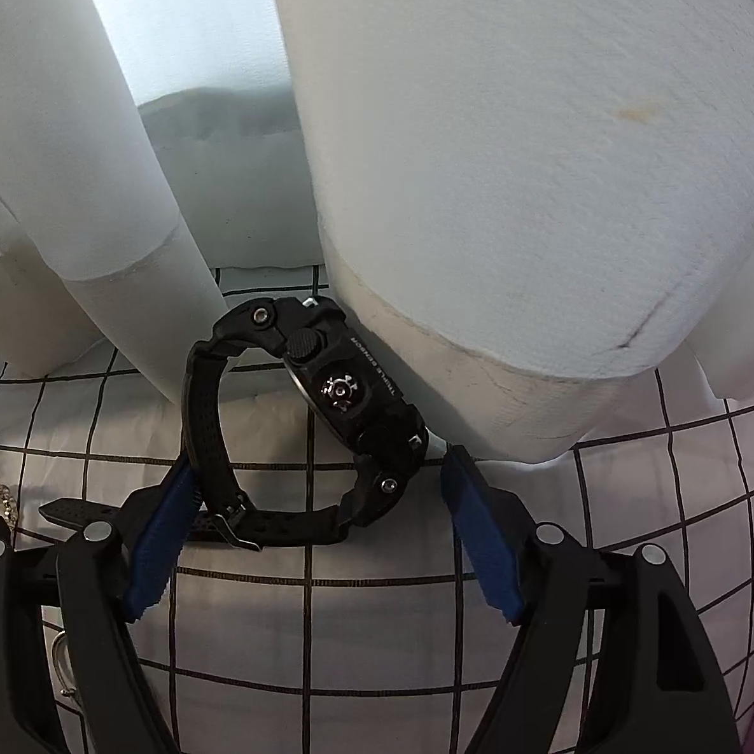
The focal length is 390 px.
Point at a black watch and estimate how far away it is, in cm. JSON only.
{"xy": [342, 382], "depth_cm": 8.3}
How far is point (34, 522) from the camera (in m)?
0.127
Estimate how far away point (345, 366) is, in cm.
8.3
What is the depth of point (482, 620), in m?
0.094
